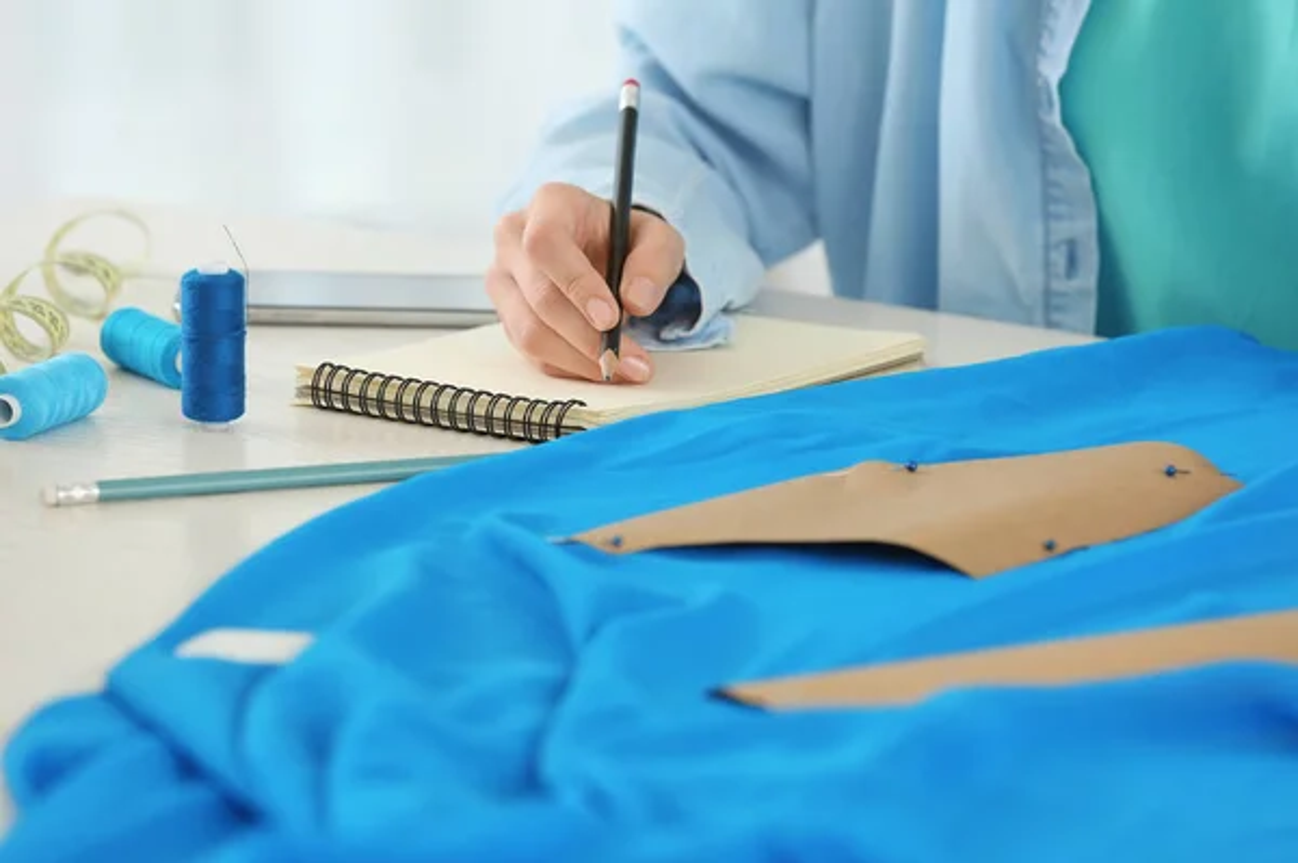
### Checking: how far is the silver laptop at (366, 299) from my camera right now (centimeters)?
About 154.0 centimeters.

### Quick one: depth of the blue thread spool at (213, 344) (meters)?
The blue thread spool at (213, 344) sits about 1.295 meters away.

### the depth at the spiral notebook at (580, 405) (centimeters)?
128.7 centimeters, roughly.

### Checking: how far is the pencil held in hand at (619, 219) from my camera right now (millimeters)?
Roughly 1422 millimeters.

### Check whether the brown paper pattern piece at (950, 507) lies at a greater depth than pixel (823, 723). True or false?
True

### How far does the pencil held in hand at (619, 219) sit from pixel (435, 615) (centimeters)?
Somewhere around 43.7 centimeters.

